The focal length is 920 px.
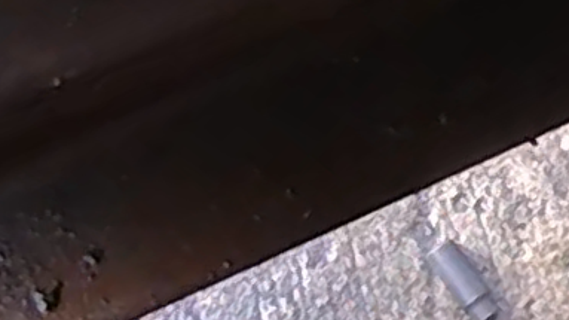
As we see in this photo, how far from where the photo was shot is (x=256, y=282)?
721 millimetres

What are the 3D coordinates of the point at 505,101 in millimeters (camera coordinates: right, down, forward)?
(38, -10, 156)

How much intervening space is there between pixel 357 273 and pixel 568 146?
19.5cm

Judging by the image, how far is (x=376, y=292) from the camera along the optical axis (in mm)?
710

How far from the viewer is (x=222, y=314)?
71.9 centimetres

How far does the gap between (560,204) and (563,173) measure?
0.083ft

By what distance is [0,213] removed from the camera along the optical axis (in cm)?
16.1

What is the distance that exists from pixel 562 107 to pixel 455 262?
54.3 centimetres

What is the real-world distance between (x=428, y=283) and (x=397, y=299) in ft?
0.089

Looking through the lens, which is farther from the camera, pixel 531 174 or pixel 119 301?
pixel 531 174

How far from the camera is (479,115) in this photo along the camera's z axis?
6.16 inches

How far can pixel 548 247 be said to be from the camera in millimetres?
701

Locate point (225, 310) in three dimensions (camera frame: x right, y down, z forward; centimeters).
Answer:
(-4.5, 11.5, 71.9)

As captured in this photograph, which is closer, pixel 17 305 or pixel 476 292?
pixel 17 305

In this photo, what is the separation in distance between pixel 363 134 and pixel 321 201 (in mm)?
14

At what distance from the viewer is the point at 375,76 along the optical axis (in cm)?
15.7

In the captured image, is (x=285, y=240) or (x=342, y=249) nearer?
(x=285, y=240)

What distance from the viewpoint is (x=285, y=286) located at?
718 mm

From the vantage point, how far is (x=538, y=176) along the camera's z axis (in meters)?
0.717

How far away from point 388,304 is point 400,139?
56.4 cm

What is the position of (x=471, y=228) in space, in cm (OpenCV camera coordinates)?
(14.7, 5.4, 71.4)
